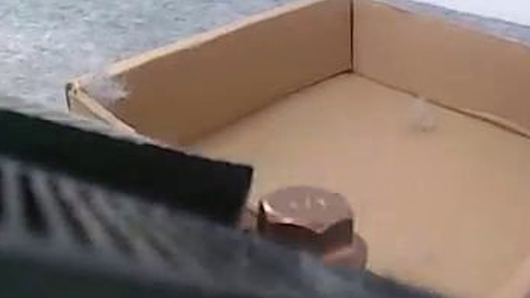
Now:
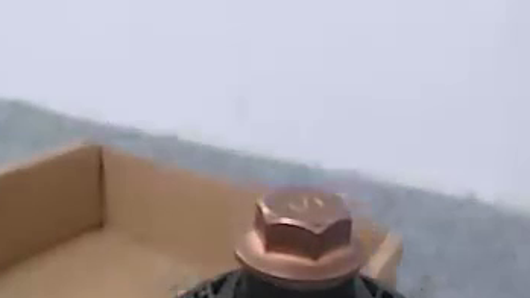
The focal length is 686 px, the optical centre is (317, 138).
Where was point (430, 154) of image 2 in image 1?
out of view
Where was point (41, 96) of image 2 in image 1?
out of view
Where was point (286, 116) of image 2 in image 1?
out of view
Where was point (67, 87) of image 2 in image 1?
out of view
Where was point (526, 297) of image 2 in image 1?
out of view
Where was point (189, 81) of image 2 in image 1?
out of view
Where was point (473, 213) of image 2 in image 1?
out of view
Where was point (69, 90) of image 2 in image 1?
out of view
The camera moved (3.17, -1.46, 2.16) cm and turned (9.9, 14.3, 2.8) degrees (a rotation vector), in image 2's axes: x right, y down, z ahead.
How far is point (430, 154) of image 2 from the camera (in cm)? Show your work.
Same point in image 1: out of view, so can't triangulate
Estimated depth ≈ 44.0 cm
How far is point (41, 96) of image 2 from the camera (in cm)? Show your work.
Same point in image 1: out of view, so can't triangulate
Estimated depth ≈ 49.7 cm
